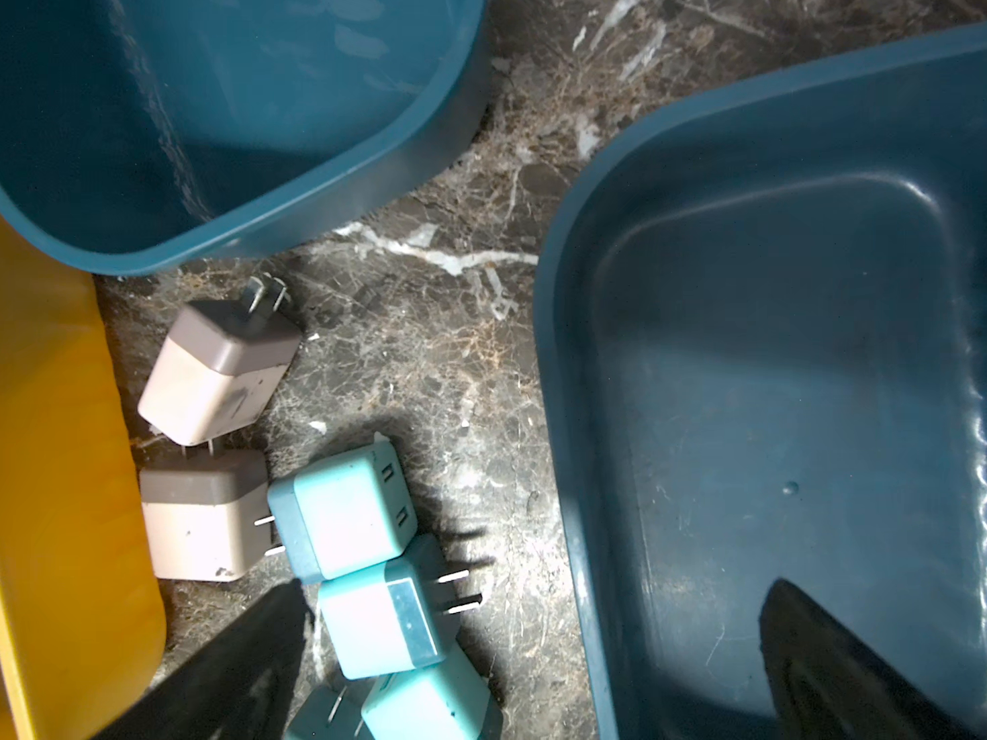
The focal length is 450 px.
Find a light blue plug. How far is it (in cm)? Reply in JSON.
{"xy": [435, 702], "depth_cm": 17.6}
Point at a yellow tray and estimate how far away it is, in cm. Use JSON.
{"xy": [23, 595], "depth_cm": 15.5}
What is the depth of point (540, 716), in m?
0.200
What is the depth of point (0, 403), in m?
0.157
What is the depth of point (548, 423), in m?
0.121
